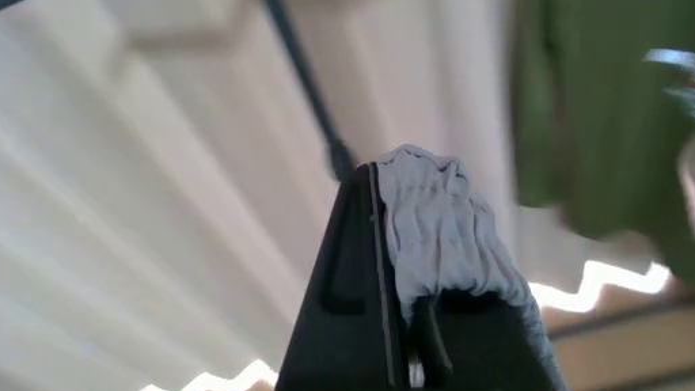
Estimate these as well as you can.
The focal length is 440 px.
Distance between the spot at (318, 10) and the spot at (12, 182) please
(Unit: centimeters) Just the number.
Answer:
56.2
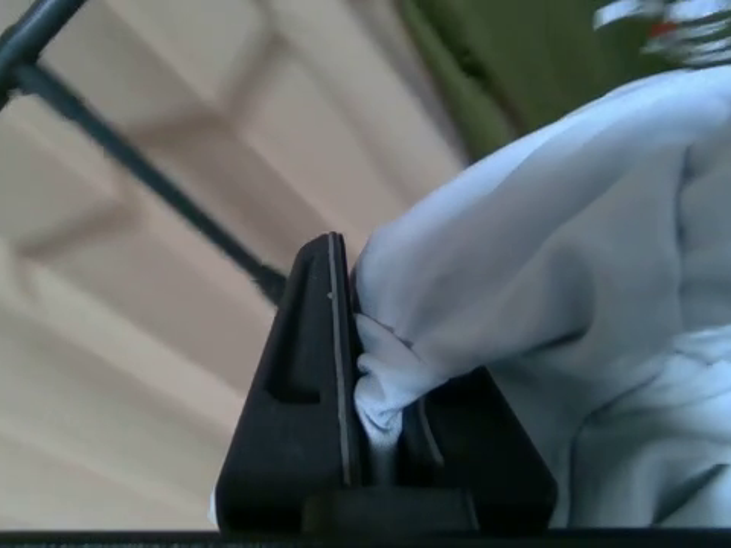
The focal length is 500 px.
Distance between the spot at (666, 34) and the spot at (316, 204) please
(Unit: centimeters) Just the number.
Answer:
44.4
